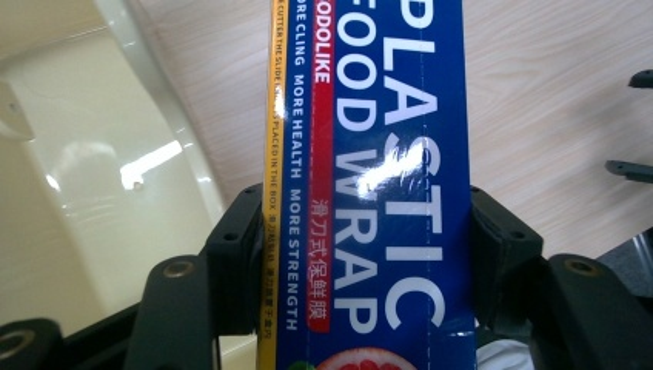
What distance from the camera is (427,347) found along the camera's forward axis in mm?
80

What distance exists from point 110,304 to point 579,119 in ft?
1.787

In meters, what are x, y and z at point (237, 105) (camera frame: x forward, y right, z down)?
(0.321, -0.085, -0.076)

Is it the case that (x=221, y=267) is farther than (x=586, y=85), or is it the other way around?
(x=586, y=85)

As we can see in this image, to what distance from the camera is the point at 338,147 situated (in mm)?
87

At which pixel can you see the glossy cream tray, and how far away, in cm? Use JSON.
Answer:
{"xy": [93, 191], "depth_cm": 30.2}

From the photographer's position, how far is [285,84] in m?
0.089

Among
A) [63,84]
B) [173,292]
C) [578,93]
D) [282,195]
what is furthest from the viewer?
[578,93]

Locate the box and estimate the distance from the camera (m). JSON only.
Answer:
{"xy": [378, 154], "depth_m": 0.088}

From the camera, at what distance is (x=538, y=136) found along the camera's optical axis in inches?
15.25

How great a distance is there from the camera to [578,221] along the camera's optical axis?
0.404 meters

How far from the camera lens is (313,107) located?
8.9cm

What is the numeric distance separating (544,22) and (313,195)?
0.435m

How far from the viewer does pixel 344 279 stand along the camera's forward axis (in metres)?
0.081

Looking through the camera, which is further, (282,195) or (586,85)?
(586,85)

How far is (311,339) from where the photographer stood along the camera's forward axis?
78mm

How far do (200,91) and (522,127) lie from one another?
0.352 metres

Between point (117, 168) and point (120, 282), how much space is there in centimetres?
10.6

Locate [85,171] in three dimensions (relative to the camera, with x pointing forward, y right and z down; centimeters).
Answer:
(30.0, -21.9, -1.2)
